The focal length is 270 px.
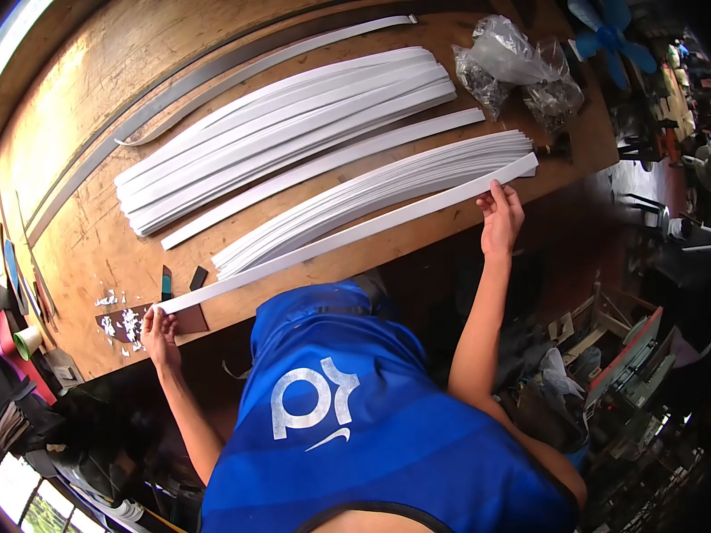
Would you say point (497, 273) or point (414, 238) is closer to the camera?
point (497, 273)

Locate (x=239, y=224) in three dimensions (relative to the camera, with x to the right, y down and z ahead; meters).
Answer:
(-0.241, -0.087, 0.529)

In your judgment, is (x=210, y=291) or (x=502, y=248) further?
(x=210, y=291)

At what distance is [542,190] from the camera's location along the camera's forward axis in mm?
566

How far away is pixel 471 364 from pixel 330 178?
42.4cm

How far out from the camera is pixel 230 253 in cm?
52.8

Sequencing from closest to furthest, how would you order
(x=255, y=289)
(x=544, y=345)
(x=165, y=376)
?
1. (x=165, y=376)
2. (x=255, y=289)
3. (x=544, y=345)

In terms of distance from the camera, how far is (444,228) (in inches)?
22.65

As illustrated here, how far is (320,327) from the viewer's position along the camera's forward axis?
1.188ft

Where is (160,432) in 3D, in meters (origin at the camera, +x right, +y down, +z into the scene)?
(-1.429, 1.243, 1.356)

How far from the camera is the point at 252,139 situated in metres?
0.455

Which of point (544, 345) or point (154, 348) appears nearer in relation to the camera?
point (154, 348)

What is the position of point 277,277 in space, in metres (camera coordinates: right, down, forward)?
(-0.165, 0.023, 0.567)

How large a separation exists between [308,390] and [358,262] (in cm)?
33.0

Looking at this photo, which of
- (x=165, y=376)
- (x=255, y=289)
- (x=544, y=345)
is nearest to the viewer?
(x=165, y=376)

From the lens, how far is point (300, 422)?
254 mm

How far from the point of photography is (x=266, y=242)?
52.4 cm

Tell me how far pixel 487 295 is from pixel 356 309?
20.7 cm

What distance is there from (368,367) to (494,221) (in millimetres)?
291

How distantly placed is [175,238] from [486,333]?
0.636m

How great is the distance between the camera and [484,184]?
0.407 m

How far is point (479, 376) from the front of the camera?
1.154 feet

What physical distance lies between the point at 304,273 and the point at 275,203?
0.522 feet
